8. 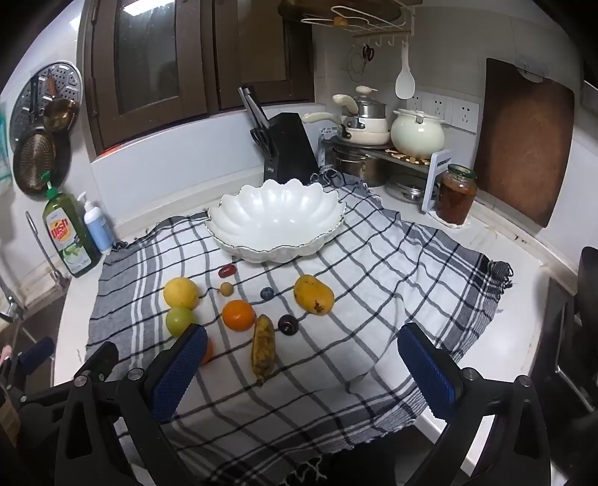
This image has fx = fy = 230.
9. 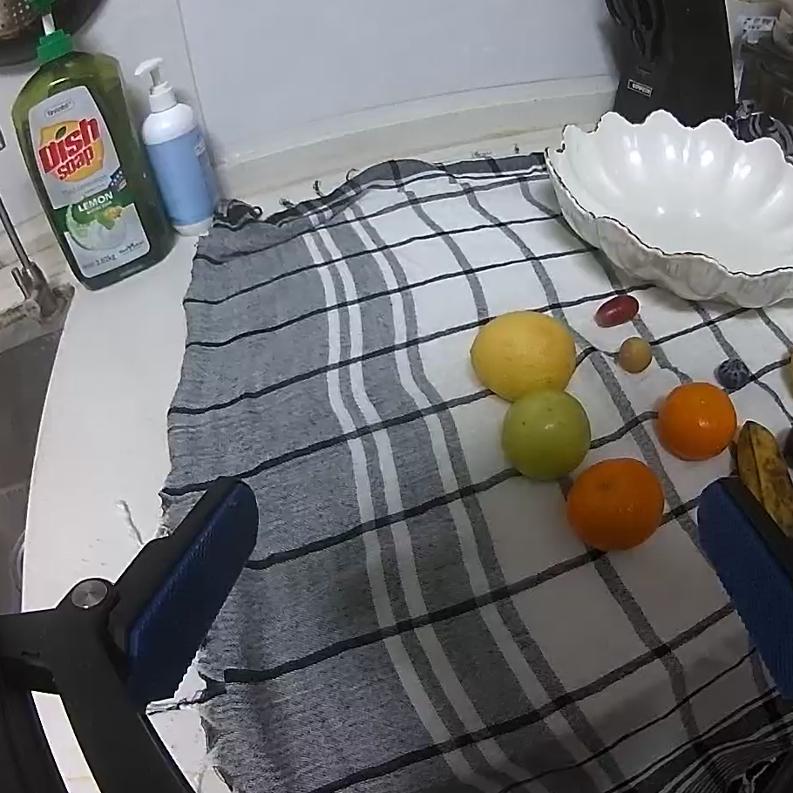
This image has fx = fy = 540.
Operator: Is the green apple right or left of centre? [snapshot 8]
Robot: left
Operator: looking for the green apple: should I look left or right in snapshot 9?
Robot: right
